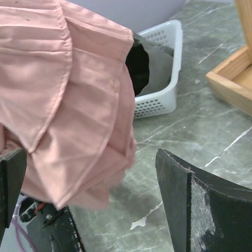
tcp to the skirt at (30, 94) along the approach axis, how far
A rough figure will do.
0.06 m
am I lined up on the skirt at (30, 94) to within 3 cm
no
